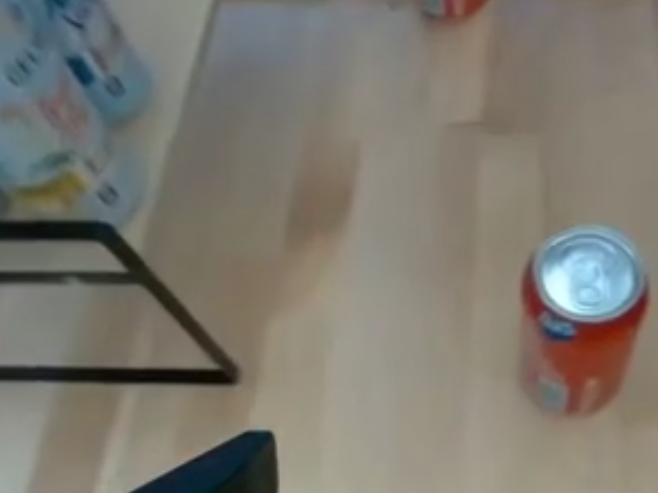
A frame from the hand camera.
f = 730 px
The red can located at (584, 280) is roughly 5.7 centimeters across.
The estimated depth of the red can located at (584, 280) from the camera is 35.9 centimeters.
